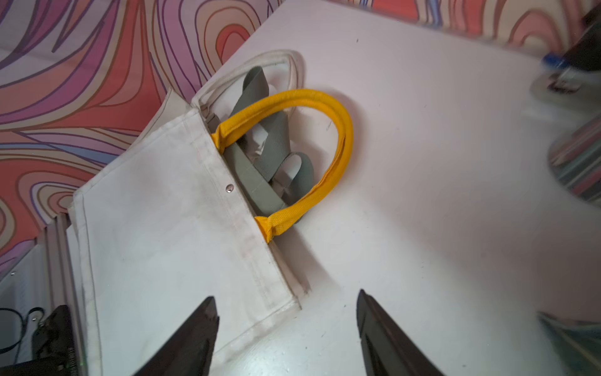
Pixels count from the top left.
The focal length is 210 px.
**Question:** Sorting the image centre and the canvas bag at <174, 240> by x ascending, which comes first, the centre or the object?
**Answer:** the object

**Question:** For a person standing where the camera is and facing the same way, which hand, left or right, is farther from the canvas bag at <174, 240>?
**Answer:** right

